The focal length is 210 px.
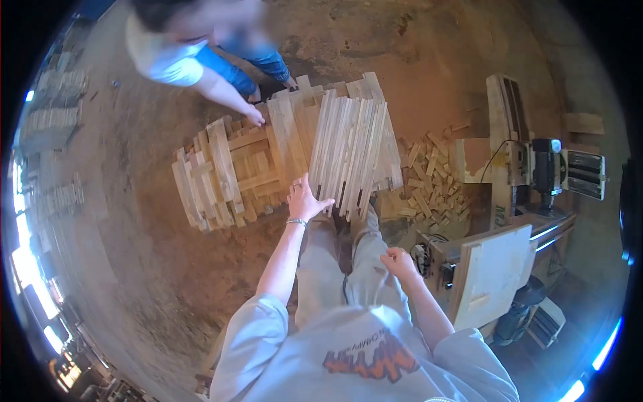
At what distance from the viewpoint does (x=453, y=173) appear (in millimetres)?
1204

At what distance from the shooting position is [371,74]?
672mm

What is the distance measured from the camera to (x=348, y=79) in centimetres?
107.1

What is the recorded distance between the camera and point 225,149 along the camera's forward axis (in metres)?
0.836

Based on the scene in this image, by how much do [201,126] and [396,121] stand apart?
4.189ft

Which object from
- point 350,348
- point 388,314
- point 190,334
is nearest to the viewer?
point 350,348

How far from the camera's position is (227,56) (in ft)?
2.038

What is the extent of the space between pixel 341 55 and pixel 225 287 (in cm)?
183.3

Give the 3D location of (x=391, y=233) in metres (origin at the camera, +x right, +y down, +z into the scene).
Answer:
(0.464, 0.148, 1.310)

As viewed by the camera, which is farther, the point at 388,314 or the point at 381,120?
the point at 381,120

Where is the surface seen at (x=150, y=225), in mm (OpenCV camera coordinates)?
(-1436, 127, 1288)

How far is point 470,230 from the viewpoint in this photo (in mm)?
1308

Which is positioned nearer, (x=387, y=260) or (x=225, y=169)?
(x=387, y=260)

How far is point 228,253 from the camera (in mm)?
1327

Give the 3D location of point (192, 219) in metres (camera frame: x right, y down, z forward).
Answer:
(-0.699, 0.047, 0.958)

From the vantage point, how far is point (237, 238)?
4.335ft

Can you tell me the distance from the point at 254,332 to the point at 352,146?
641 mm

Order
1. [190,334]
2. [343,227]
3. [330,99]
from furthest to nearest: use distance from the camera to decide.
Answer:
[190,334]
[343,227]
[330,99]

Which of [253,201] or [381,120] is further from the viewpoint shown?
[253,201]

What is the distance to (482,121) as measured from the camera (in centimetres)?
103.2

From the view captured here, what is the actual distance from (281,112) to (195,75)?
15.56 inches

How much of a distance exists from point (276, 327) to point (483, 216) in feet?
6.180

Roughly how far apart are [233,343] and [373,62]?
1.450m
